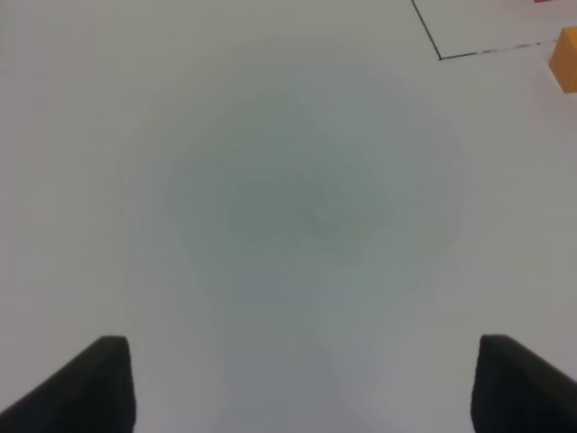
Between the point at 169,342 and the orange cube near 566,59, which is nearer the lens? It's the point at 169,342.
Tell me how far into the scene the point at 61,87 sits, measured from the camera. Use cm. It's about 52.9 centimetres away.
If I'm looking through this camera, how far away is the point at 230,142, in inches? Around 18.7 inches.
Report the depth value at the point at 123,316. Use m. 0.387 metres from the camera.
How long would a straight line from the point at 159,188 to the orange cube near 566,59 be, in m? I'd say 0.368 metres.
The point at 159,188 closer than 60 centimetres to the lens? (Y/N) Y.
